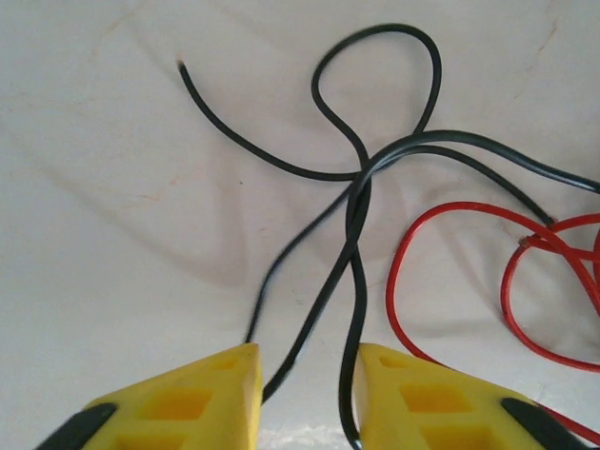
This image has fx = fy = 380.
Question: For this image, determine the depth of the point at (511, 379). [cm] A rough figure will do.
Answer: The camera is 15cm from the point at (511, 379).

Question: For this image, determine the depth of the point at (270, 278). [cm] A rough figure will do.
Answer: The camera is 15cm from the point at (270, 278).

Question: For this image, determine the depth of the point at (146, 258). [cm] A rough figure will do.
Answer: The camera is 16cm from the point at (146, 258).

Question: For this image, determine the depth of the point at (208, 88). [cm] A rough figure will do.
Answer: The camera is 16cm from the point at (208, 88).

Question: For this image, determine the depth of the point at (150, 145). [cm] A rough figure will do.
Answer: The camera is 16cm from the point at (150, 145).

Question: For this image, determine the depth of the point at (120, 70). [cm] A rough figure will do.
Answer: The camera is 16cm from the point at (120, 70).

